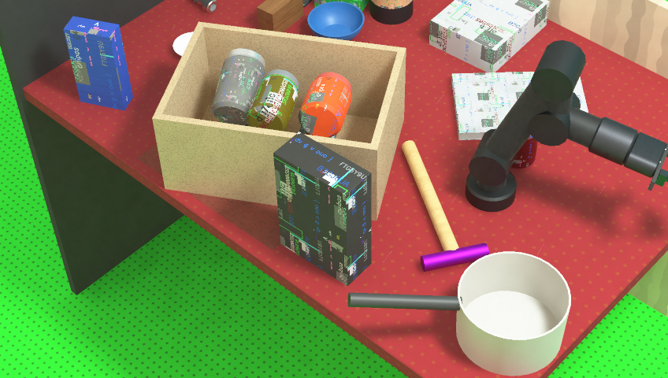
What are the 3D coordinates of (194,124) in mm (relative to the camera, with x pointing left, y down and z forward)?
(230, -107, 1956)

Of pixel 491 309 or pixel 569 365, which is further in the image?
pixel 569 365

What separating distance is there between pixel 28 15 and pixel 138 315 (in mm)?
789

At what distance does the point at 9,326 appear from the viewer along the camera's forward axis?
267.7 centimetres

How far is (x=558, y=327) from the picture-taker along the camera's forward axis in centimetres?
174.9

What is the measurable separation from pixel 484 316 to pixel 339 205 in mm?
299

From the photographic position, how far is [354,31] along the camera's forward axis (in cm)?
236.8

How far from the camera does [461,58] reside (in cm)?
231.1

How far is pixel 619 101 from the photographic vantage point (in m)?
2.221

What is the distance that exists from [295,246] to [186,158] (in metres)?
0.245

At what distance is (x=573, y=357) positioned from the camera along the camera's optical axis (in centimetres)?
258.6

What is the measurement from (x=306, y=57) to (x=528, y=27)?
475mm

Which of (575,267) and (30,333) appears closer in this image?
(575,267)

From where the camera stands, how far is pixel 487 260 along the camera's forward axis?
1.849 metres

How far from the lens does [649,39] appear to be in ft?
7.345

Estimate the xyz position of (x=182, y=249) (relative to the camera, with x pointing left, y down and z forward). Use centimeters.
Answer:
(36.1, 14.3, 282.5)

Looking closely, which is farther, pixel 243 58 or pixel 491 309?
pixel 243 58
